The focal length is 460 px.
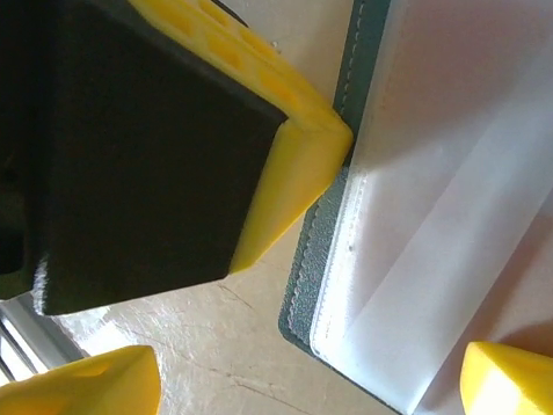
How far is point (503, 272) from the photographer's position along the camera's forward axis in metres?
0.089

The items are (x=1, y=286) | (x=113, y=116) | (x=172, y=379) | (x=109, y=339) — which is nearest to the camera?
(x=113, y=116)

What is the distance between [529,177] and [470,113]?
0.017 m

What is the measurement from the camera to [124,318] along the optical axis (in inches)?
7.82

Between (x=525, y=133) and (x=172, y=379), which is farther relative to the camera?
(x=172, y=379)

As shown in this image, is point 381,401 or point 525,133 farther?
point 381,401

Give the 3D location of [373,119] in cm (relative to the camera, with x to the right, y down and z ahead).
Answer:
(2.2, -2.0, 10.3)

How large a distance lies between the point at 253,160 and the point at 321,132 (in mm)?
16

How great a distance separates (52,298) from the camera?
0.083 m

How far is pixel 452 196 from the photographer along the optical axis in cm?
9.4

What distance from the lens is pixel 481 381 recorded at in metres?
0.082

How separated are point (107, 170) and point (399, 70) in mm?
64

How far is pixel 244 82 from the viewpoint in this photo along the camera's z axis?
7.5cm

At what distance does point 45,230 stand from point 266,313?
8.3cm

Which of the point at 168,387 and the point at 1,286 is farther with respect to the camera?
the point at 168,387

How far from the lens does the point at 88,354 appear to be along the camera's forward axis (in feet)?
0.746

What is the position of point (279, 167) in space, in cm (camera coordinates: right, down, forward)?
(0.1, -0.7, 7.9)

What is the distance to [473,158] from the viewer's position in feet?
0.294

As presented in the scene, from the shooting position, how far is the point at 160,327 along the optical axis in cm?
18.3

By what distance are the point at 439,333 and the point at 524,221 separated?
31 millimetres

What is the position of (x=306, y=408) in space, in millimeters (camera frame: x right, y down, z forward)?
(9, 62, 141)

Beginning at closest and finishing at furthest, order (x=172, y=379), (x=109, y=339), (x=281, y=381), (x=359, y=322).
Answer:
1. (x=359, y=322)
2. (x=281, y=381)
3. (x=172, y=379)
4. (x=109, y=339)
